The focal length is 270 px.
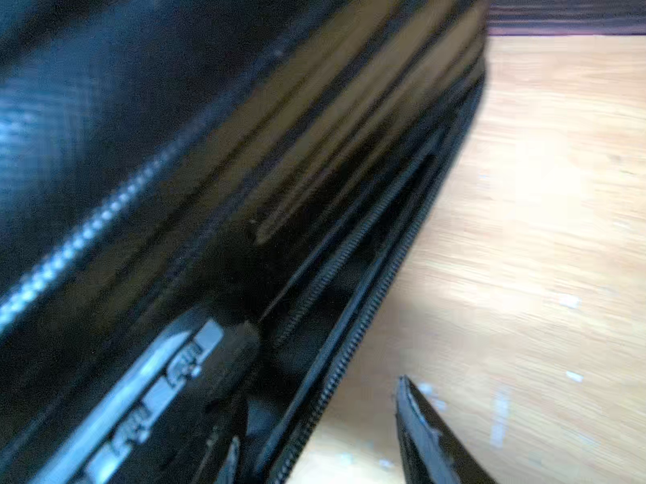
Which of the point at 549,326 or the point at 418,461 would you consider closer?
the point at 418,461

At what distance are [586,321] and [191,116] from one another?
24.6 cm

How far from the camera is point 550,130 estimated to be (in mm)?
266

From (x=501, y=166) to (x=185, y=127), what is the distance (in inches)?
10.85

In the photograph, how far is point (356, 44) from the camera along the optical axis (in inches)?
3.43

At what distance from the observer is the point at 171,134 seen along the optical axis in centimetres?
5.7

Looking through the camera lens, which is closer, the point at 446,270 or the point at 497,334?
the point at 497,334

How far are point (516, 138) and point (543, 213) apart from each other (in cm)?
8.1

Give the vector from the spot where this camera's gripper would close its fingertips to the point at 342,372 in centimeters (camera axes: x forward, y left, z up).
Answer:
(0.2, -1.1, 0.7)

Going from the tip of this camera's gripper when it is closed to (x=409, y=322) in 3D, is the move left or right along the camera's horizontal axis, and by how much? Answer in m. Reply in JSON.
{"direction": "right", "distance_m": 0.066}

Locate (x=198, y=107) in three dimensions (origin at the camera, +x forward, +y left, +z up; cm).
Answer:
(6.0, 2.8, 2.8)

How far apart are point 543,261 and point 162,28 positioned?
0.25 meters

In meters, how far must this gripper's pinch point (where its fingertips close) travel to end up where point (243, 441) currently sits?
0.03

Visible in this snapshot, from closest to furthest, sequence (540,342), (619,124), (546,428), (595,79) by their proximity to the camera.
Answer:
(546,428) → (540,342) → (619,124) → (595,79)

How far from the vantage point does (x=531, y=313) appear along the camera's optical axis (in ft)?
0.63

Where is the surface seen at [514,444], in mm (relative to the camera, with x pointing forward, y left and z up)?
(159, -107, -106)

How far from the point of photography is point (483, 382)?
17.5 centimetres

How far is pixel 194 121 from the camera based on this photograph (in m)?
0.06

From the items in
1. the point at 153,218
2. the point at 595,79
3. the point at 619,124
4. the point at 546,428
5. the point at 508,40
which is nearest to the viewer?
the point at 153,218

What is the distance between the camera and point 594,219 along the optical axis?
21.9cm

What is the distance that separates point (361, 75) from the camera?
93 mm

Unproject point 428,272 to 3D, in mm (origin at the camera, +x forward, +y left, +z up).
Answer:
(214, -80, -22)

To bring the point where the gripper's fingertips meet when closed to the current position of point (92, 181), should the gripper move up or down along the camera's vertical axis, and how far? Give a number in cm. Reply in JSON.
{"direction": "up", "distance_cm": 6.1}

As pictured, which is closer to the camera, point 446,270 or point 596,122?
point 446,270

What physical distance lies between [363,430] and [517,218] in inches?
7.52

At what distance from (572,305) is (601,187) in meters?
0.11

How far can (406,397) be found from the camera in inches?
3.31
